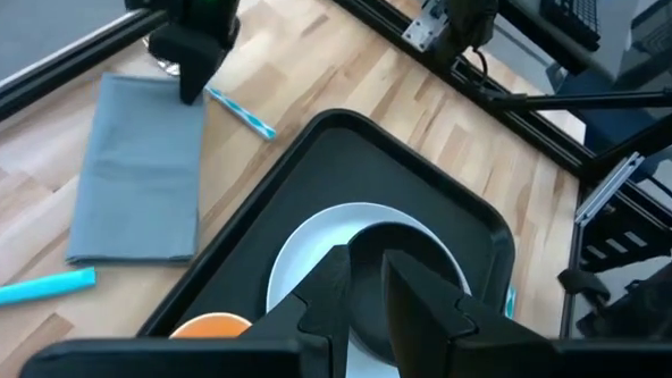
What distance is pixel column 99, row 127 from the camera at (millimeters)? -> 416 millimeters.
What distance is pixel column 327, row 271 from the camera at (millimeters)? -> 87 millimeters.
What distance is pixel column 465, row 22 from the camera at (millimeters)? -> 621 millimeters.
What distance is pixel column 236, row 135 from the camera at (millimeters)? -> 491 millimeters.
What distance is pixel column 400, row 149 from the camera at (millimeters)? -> 569 millimeters.
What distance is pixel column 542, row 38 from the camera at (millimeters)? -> 941 millimeters.
